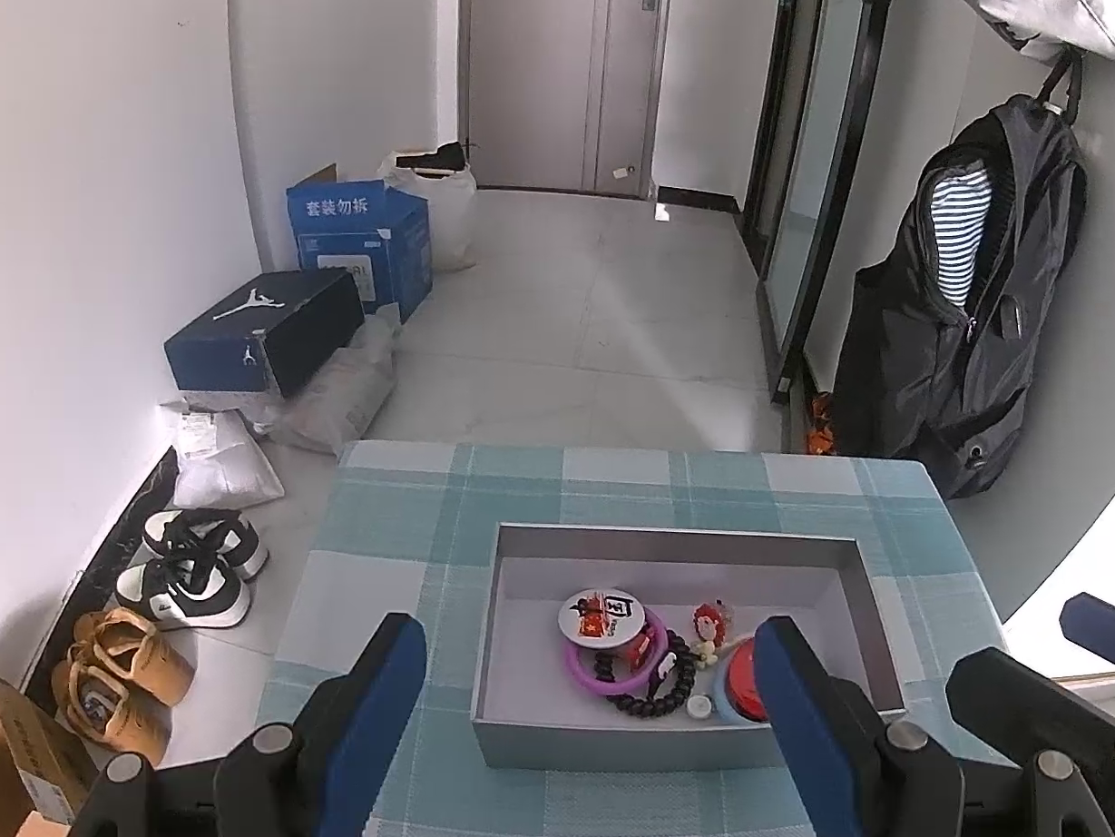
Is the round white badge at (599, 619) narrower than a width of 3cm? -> No.
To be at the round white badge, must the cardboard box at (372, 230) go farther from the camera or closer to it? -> closer
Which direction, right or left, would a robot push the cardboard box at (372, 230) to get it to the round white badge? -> right
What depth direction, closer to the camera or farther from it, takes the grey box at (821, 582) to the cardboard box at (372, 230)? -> farther
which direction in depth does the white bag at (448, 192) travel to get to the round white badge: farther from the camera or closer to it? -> closer
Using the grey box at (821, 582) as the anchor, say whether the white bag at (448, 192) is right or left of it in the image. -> left
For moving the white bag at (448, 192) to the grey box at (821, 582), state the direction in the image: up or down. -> down
